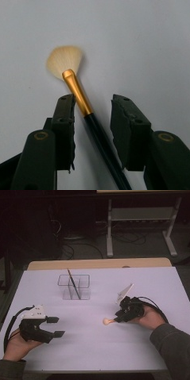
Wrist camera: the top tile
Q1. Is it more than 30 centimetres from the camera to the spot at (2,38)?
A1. No

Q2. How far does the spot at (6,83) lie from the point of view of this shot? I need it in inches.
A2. 5.0 inches

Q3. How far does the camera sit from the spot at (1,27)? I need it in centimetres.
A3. 14.0 centimetres

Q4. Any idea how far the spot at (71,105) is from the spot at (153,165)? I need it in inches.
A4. 1.7 inches

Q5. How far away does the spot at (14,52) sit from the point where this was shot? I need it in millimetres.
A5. 133 millimetres

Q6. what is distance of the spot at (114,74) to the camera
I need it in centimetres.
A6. 13.1 centimetres

